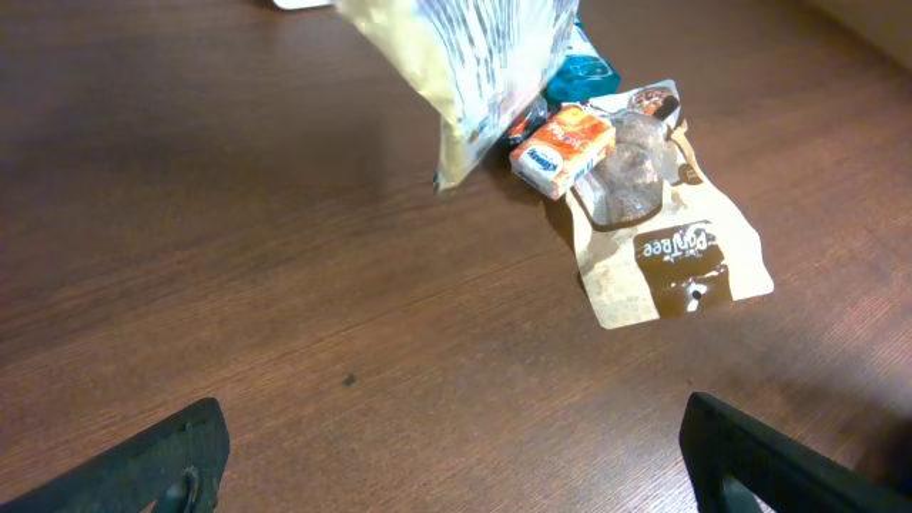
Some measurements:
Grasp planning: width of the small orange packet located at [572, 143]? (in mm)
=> 53
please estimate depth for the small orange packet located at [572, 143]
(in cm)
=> 37.5
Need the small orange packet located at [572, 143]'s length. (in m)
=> 0.079
